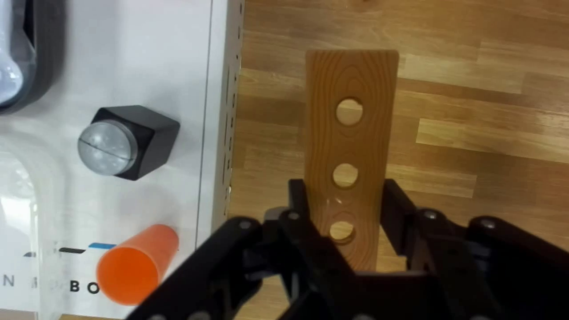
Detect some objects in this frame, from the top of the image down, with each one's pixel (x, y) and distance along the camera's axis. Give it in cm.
- dark gray container: [44, 26], 20.6 cm
- white board: [59, 217], 25.2 cm
- orange plastic cup: [127, 273], 21.1 cm
- clear plastic container: [32, 286], 25.6 cm

